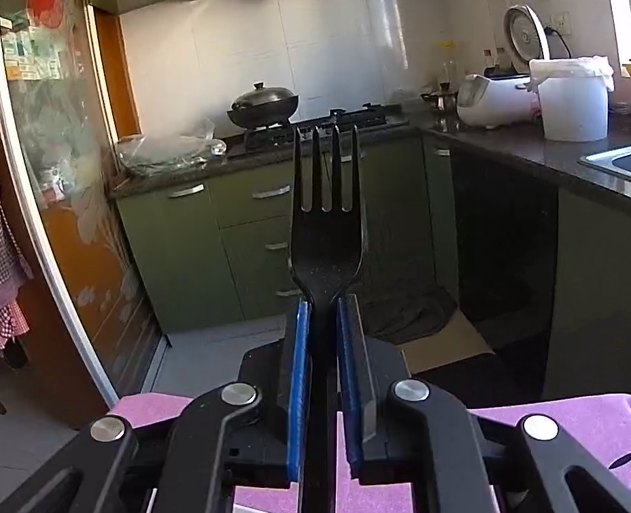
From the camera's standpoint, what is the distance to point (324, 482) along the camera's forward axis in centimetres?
8.8

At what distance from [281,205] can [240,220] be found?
0.179 metres

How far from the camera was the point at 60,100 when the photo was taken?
48.32 inches

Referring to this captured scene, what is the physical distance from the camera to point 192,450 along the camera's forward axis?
0.068 metres

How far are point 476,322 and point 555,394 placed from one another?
20.95 inches

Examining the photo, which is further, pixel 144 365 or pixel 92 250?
pixel 144 365

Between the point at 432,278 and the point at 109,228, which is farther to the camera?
the point at 432,278

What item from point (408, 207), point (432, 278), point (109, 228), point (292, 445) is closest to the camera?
point (292, 445)

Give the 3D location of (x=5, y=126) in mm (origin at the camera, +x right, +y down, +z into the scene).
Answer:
(-854, -329, 878)

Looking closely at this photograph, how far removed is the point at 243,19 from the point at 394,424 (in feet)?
7.063

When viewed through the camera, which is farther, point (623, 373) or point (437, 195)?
point (437, 195)

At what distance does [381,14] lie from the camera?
1.886 meters

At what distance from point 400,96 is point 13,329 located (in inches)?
80.24

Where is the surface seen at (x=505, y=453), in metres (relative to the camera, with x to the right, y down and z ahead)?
(0.038, 0.041, 0.072)

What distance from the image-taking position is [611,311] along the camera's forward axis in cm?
66.7

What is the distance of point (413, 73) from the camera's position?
200.6 cm

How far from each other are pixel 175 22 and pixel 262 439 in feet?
7.224

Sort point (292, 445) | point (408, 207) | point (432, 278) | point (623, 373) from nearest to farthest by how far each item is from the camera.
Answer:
1. point (292, 445)
2. point (623, 373)
3. point (408, 207)
4. point (432, 278)

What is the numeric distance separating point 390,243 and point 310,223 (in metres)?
1.654

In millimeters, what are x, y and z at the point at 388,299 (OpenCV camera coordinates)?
(331, 196, 1885)

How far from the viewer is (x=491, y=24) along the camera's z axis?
5.074 ft

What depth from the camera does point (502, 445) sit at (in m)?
0.074

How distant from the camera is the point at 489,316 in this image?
4.366ft
